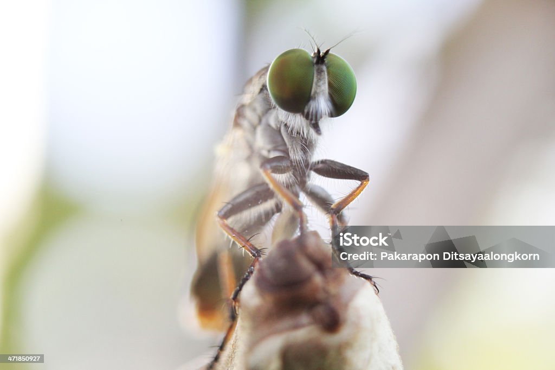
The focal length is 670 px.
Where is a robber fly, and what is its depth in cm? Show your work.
Position in the image: (271, 171)
Endpoints: (200, 322), (329, 49)
Span in pixels = sqrt((329 - 200)^2 + (322 - 49)^2) = 302 px
Real span ≈ 1.0 cm
Distance from the camera = focal length * real span / span in pixels = 670 * 1.0 / 302 = 2.2 cm
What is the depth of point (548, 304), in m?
0.027
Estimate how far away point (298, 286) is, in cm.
1.5
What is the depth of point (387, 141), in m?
0.030
